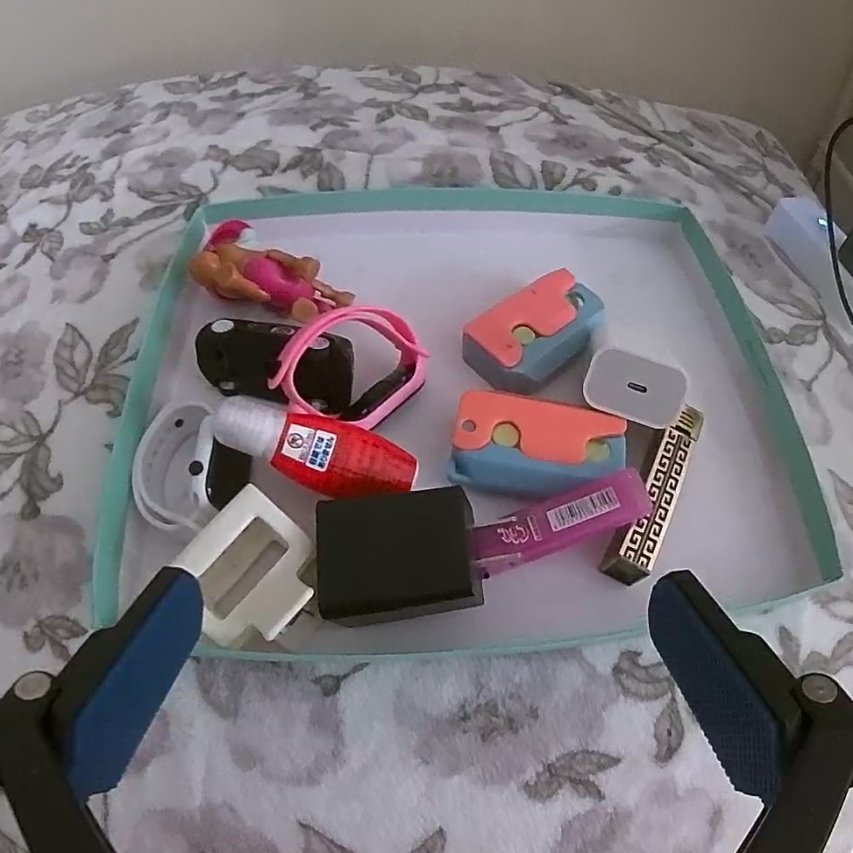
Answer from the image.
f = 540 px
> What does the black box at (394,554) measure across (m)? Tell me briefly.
The black box at (394,554): about 0.049 m.
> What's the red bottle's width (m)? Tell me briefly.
About 0.025 m, judging by the image.
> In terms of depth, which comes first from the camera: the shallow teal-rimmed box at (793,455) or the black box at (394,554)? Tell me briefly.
The black box is closer.
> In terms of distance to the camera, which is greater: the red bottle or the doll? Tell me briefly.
The doll.
